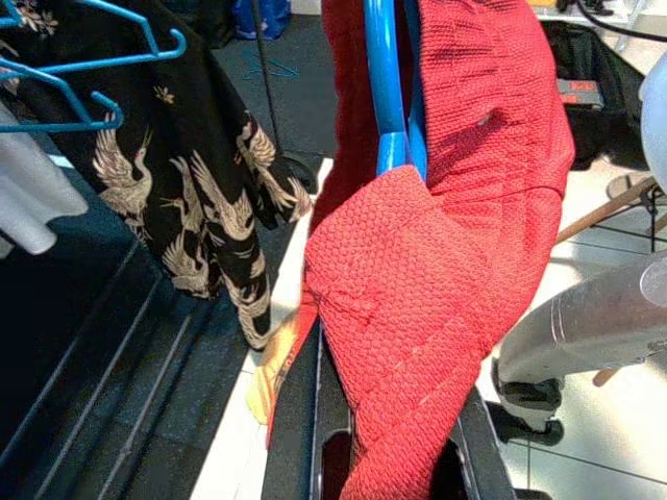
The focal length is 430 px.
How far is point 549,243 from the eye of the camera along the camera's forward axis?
11.1cm

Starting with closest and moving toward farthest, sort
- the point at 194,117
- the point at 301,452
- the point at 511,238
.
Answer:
the point at 301,452, the point at 511,238, the point at 194,117

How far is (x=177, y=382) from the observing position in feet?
3.18

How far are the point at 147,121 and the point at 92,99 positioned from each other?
0.213ft

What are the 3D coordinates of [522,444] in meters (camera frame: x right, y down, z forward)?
(0.403, 0.419, 0.900)

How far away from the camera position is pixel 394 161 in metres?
0.09

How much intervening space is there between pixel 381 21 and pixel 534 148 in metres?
0.05

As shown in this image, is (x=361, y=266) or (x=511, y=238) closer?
(x=361, y=266)

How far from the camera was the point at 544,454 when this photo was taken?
0.88 metres

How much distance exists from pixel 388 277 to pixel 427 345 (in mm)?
13

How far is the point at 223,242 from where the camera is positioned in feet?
2.23

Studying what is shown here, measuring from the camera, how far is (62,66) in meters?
0.44

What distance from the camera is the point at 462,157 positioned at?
0.11 m

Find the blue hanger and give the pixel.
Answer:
(385, 84)

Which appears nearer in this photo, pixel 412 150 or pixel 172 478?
pixel 412 150

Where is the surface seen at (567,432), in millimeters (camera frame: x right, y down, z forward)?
(503, 398, 907)

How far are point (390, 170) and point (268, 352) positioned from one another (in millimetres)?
951

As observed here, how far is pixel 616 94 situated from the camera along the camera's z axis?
1.18 metres
